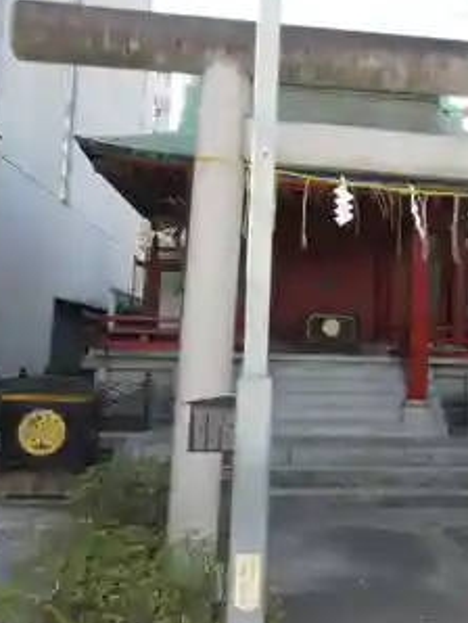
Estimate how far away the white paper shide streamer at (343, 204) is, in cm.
632.8
